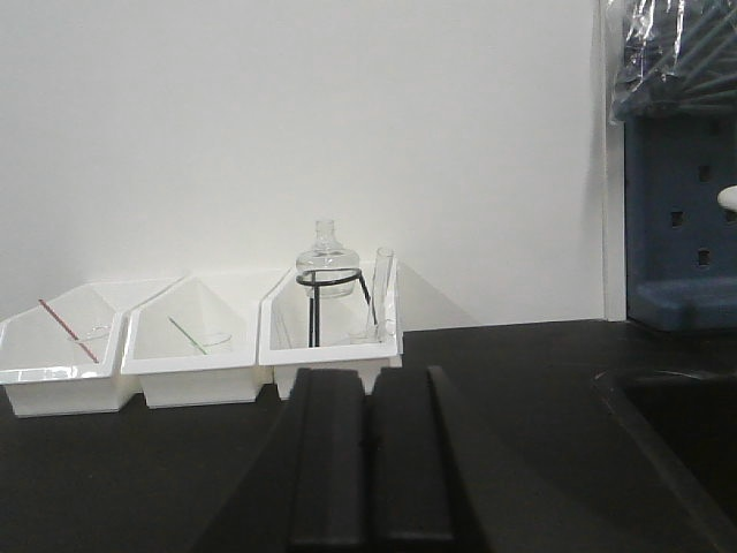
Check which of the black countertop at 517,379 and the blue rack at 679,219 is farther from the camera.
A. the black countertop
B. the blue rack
B.
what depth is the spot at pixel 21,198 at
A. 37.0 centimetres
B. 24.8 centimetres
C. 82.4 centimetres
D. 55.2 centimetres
C.
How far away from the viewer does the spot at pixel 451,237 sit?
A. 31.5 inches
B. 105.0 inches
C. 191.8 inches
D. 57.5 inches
A.
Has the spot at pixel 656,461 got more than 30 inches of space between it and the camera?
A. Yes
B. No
B.
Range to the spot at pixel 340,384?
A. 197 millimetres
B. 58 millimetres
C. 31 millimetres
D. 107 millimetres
D.
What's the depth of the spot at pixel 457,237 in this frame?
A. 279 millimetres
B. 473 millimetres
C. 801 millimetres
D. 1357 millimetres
C.
